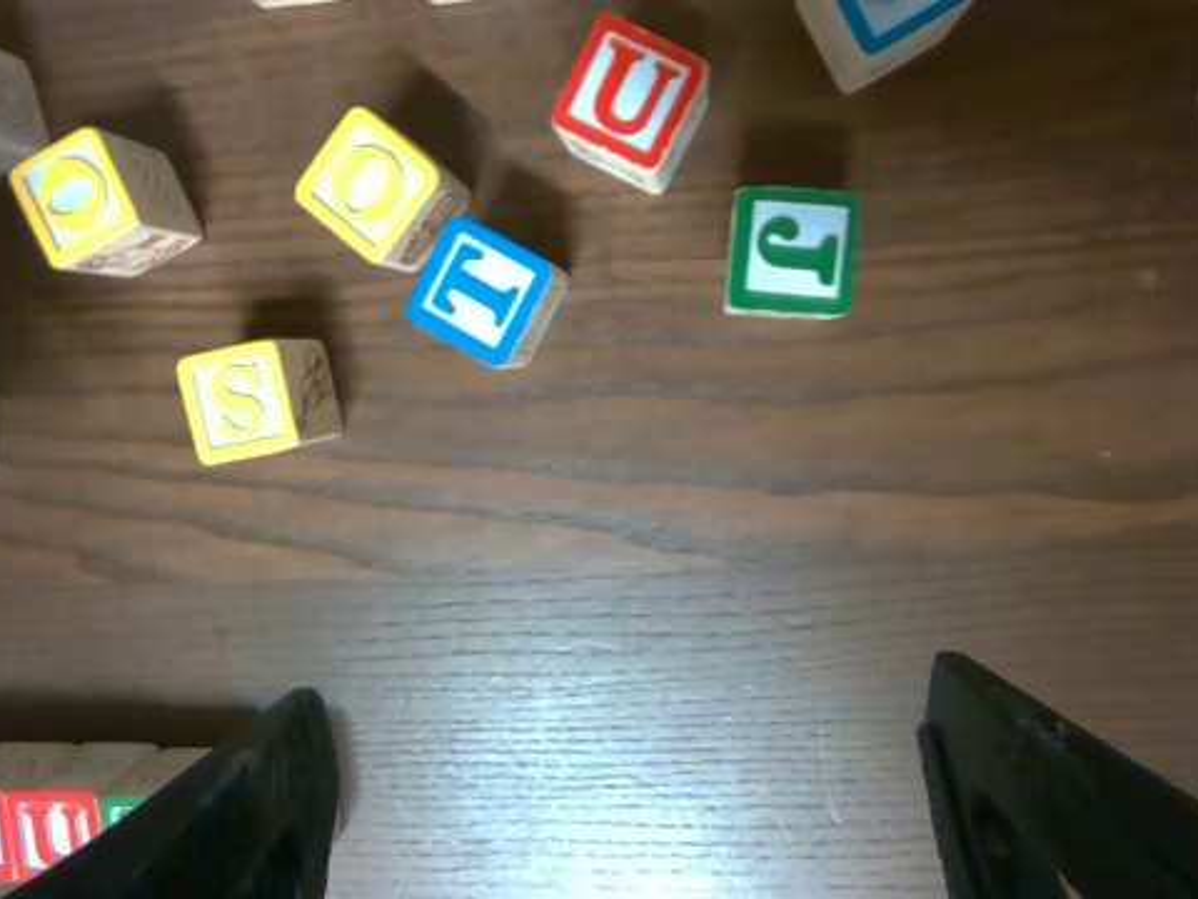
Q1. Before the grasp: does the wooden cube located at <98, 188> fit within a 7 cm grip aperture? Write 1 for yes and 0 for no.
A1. 1

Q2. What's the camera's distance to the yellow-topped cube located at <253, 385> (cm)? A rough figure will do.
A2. About 22 cm.

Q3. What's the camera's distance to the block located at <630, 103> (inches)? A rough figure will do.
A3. About 8 in.

